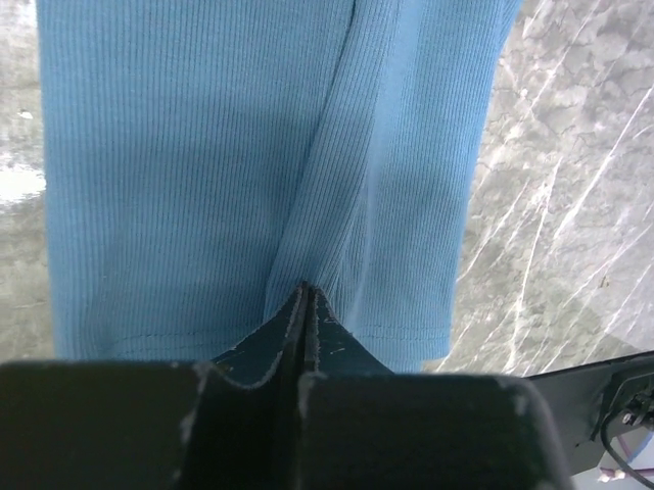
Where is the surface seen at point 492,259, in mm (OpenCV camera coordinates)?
(92, 7, 220)

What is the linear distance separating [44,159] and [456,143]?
0.470ft

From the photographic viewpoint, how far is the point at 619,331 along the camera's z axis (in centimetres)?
32.3

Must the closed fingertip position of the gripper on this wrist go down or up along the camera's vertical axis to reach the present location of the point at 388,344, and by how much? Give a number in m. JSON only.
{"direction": "down", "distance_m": 0.026}

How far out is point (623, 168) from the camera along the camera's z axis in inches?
9.65

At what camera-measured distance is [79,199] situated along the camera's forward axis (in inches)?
4.59

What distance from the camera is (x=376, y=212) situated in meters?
0.161

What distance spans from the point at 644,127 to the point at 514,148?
0.110 m

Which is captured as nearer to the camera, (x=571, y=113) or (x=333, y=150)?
(x=333, y=150)

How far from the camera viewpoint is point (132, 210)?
0.125 m

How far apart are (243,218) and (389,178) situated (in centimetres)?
6.0

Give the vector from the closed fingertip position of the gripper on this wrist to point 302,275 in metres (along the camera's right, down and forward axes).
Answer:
(-0.003, -0.007, 0.001)

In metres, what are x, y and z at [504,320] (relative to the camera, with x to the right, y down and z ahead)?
(0.110, 0.045, 0.245)

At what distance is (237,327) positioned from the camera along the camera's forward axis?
154mm

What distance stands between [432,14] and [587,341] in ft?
0.906

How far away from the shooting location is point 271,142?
5.42 inches

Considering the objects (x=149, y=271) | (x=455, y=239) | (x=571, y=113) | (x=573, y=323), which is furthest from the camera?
(x=573, y=323)

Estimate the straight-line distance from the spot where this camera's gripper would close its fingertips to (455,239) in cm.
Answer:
7.4

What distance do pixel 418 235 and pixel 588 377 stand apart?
25.8cm

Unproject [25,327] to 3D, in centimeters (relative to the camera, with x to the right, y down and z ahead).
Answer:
(-9.8, 2.6, 12.8)

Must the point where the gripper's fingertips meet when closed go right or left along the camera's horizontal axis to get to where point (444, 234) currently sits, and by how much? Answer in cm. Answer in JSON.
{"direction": "right", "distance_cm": 5.8}

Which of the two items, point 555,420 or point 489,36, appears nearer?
point 489,36

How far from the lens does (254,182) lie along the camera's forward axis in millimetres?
139

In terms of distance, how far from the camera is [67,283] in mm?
122

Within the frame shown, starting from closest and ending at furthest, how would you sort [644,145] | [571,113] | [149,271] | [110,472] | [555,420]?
[110,472], [149,271], [571,113], [644,145], [555,420]

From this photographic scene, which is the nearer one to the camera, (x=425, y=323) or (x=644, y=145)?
(x=425, y=323)

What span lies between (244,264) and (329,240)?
0.032 metres
